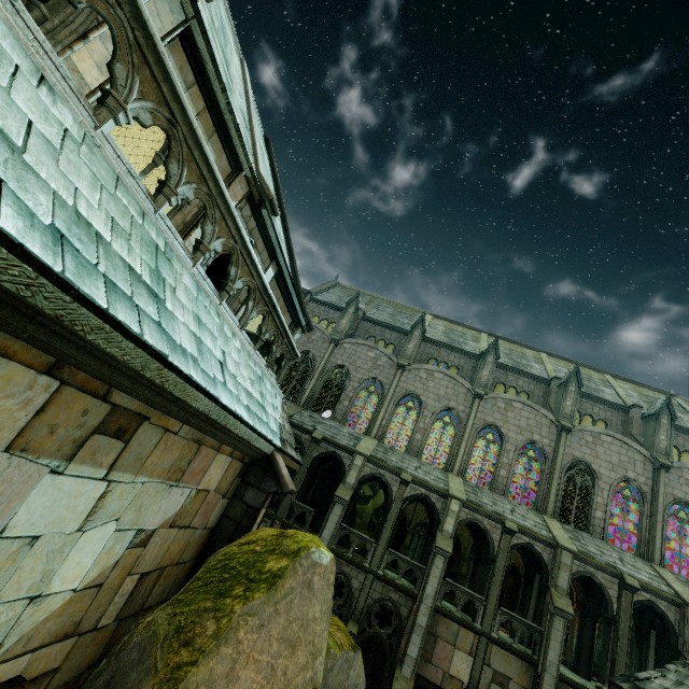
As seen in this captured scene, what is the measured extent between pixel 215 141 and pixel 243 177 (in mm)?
1082

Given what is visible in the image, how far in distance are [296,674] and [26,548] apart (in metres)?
3.33

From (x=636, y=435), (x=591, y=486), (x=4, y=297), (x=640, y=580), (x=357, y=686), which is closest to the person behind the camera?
(x=4, y=297)

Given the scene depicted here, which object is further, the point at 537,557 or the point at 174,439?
the point at 537,557

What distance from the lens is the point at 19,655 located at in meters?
3.46

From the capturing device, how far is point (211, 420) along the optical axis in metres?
4.71

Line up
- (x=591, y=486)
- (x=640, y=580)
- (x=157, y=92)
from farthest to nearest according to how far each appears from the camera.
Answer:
1. (x=591, y=486)
2. (x=640, y=580)
3. (x=157, y=92)

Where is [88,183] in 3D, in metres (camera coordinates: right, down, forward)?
(-2.16, -1.36, 2.91)

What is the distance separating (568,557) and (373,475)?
1102 cm

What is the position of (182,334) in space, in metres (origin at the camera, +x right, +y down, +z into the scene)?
(-1.88, -0.12, 4.00)

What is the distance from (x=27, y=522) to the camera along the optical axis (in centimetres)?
302

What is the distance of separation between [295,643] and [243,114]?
11.7 metres

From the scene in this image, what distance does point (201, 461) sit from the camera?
17.7 feet

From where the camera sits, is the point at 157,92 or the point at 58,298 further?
the point at 157,92

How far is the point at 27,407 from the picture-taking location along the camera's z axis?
2.68m

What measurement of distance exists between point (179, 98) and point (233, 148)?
4.55 m

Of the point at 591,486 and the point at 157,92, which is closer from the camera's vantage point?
the point at 157,92

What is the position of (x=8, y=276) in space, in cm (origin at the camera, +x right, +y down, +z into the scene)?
(-196, -40, 200)

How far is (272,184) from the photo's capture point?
581 inches

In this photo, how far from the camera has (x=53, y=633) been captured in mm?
3770

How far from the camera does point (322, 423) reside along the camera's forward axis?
24406 mm

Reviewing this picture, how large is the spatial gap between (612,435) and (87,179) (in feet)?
100

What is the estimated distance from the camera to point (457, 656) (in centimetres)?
1694
